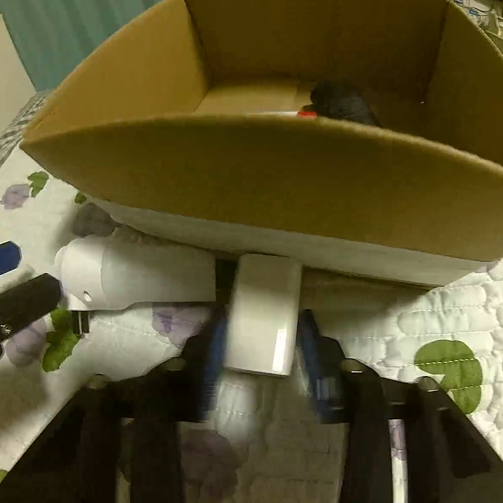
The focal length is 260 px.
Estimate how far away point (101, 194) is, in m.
0.10
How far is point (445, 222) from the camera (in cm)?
5.8
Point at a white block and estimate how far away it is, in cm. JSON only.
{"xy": [263, 327], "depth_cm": 9.9}
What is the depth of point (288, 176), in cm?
6.0
